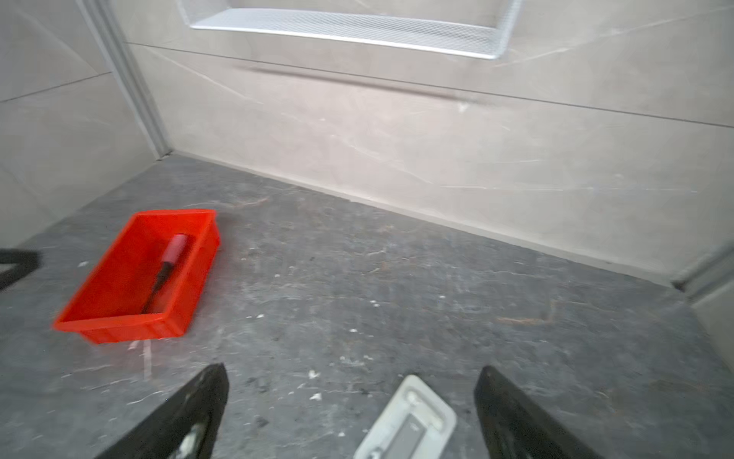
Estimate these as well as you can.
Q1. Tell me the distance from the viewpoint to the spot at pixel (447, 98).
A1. That's 42.1 cm.

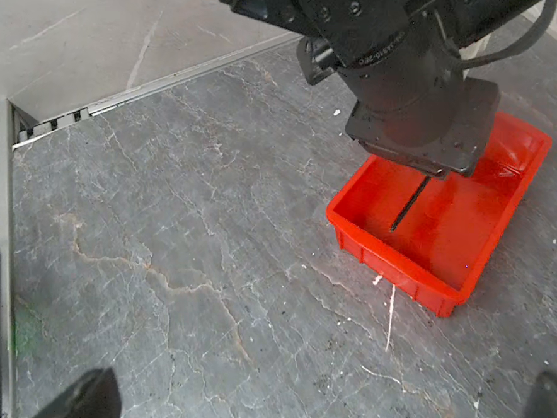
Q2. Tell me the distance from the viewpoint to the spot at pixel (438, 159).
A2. That's 28.2 cm.

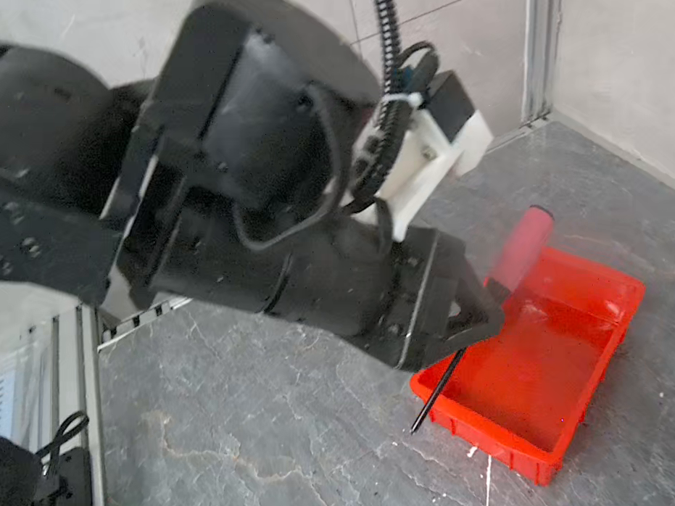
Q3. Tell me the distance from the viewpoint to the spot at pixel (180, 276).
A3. That's 19.5 cm.

